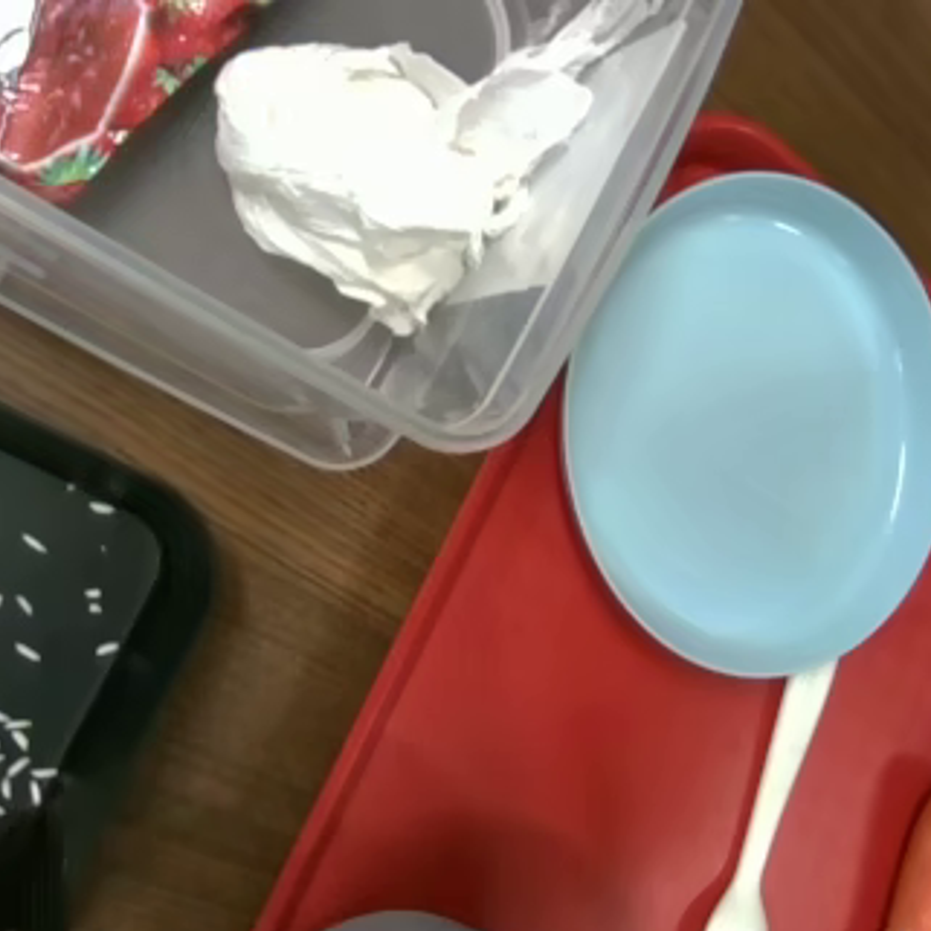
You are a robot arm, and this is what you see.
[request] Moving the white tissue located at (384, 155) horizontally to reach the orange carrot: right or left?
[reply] right
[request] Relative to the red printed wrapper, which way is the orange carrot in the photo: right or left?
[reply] right
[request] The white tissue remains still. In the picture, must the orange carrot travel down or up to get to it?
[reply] up
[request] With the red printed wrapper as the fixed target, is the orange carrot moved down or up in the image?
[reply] up
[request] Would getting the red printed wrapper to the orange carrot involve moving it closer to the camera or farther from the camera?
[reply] farther
